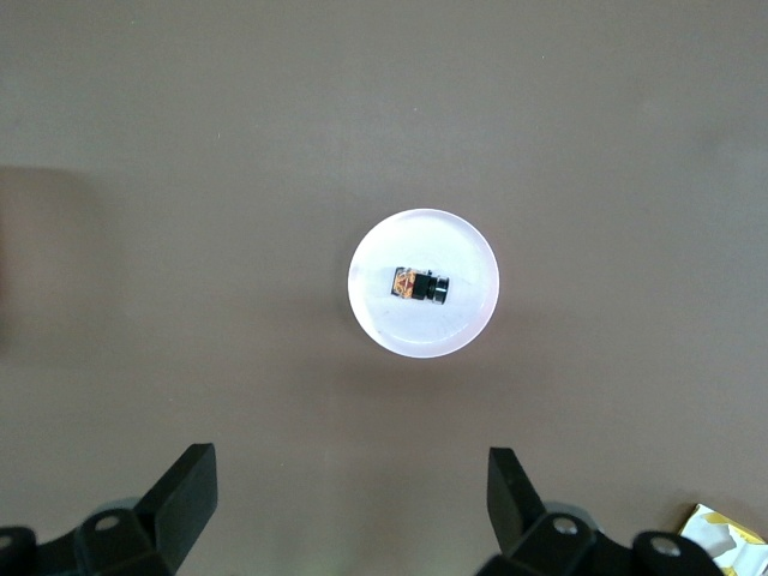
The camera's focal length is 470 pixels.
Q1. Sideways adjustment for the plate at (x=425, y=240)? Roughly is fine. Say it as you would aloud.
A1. right by six centimetres

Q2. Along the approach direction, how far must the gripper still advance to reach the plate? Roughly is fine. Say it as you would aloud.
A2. forty-two centimetres

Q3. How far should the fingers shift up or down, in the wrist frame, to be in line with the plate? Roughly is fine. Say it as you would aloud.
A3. up by seven centimetres

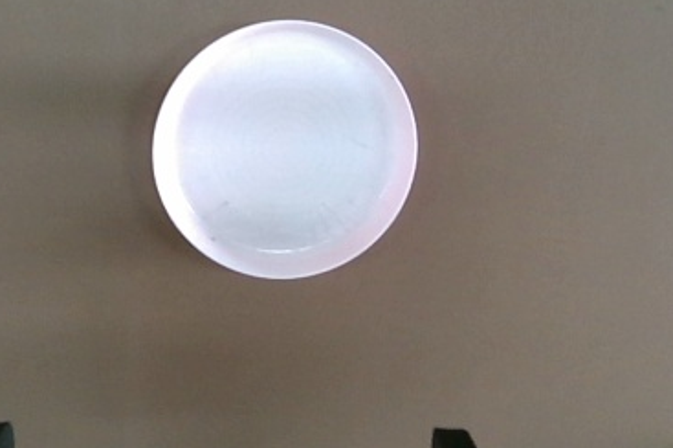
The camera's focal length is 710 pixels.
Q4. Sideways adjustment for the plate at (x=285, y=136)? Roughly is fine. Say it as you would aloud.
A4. right by two centimetres

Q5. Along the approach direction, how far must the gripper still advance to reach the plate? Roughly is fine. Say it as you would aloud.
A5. thirty-five centimetres

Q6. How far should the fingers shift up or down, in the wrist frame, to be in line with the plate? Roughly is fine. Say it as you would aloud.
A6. up by five centimetres

